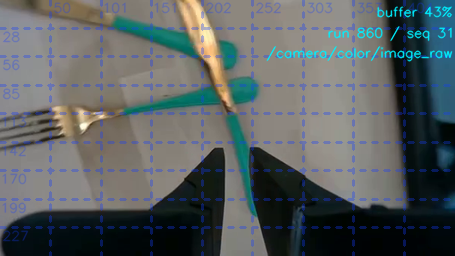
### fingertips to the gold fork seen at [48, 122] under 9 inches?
Yes.

